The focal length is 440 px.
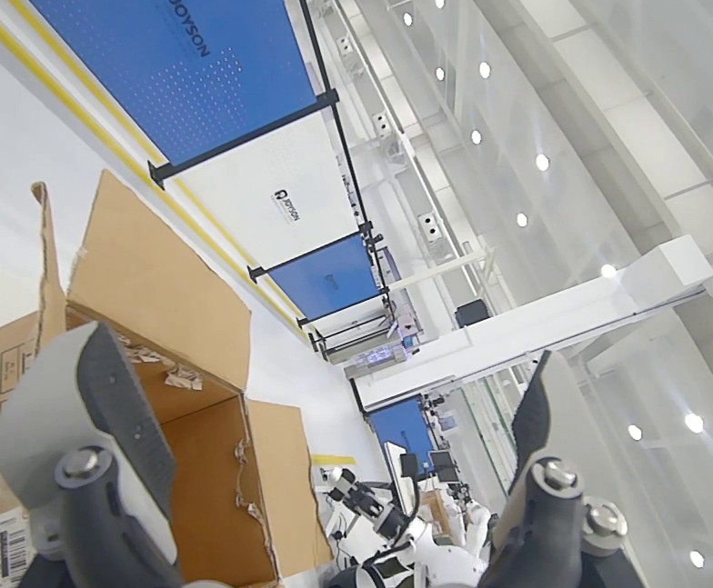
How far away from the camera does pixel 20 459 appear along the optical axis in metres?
0.075

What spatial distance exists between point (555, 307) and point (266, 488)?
568.0 cm

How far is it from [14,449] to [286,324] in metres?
4.492

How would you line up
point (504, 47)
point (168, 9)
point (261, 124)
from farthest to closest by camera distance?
point (504, 47) → point (261, 124) → point (168, 9)

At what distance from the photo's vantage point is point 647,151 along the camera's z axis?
5.135m

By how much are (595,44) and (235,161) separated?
5.285 meters

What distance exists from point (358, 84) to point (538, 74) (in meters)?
3.063

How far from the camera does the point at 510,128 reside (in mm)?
6868

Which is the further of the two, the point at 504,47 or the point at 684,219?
the point at 504,47

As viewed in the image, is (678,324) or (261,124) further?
(678,324)

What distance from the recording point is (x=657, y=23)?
5.009 m

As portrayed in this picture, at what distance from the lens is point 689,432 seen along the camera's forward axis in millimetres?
5327

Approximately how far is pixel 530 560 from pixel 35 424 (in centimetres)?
9.4

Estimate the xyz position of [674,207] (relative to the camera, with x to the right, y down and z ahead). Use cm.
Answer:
(343.4, -93.5, 487.6)

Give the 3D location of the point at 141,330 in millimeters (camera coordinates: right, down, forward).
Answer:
(-191, 32, 373)

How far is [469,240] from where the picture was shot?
7.477m

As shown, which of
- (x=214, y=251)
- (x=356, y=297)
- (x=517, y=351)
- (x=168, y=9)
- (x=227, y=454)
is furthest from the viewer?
(x=517, y=351)

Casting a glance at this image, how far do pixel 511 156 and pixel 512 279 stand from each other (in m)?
1.860

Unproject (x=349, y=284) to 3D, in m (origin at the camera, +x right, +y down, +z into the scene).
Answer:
(-0.065, -0.090, 4.452)

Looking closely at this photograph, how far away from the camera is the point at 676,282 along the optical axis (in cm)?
464.0

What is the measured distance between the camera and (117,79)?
204.4cm

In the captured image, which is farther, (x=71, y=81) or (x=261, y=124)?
(x=261, y=124)

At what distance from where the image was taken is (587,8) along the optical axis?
5.780 metres
